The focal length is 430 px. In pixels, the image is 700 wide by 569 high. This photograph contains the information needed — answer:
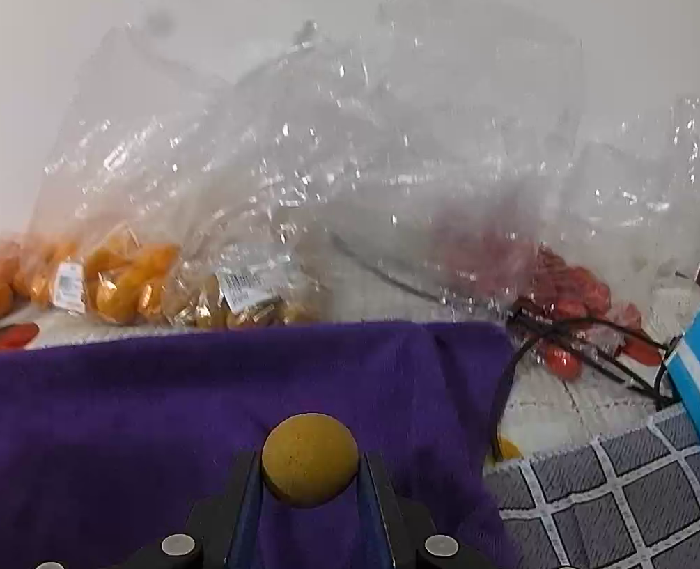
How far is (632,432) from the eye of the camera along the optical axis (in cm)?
18.2

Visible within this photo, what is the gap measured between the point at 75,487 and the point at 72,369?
76 millimetres

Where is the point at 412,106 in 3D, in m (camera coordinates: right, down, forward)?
(0.032, -0.088, 0.197)

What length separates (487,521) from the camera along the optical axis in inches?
4.79

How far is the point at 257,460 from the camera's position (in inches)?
4.17

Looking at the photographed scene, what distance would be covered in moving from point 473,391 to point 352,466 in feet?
0.421

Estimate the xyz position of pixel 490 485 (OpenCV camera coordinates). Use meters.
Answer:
(0.067, 0.089, 0.174)

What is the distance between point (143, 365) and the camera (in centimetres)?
21.6

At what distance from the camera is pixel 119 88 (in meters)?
0.245

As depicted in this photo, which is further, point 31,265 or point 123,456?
point 31,265

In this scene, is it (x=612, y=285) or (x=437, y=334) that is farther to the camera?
(x=612, y=285)

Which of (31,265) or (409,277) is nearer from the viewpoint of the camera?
(409,277)

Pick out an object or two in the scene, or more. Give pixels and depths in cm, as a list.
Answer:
- smaller dull-yellow round fruit [309,470]: 10.2 cm
- grey checked bedspread [650,543]: 13.1 cm

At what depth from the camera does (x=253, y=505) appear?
0.088m

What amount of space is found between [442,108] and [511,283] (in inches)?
4.34

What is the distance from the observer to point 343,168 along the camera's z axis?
22.6 centimetres

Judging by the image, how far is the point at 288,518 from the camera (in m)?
0.157

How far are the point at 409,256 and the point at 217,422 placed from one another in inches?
5.41
